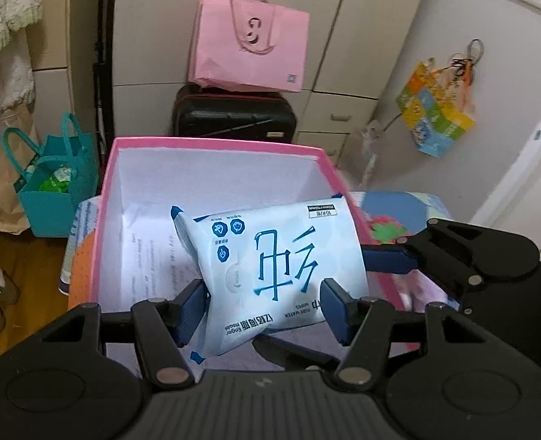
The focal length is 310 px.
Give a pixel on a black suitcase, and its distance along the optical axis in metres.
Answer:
(234, 116), 0.814 metres

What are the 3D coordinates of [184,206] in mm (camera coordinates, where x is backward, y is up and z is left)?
(-323, 15, 92)

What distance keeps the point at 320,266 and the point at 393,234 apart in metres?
0.223

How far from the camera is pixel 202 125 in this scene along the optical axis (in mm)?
802

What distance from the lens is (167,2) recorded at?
68.2 cm

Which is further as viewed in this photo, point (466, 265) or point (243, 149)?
point (243, 149)

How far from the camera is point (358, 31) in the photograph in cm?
93.4

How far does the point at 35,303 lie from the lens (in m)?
0.794

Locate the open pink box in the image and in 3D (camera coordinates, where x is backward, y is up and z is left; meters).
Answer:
[216, 145], at (-0.279, 0.069, 0.049)

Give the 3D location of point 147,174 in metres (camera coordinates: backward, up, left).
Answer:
(-0.281, 0.043, 0.118)

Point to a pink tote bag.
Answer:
(250,49)

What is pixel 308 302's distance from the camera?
171 mm

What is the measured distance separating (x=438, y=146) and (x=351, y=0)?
22.37 inches

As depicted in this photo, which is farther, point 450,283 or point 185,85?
point 185,85

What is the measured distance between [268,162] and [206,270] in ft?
0.593

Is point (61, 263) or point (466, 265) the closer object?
point (466, 265)

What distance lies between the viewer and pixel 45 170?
76.1 cm

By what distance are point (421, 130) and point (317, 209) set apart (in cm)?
88.7

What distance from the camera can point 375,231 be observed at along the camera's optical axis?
1.218 ft

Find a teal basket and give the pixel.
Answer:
[58,189]

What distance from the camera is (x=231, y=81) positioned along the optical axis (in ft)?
2.594
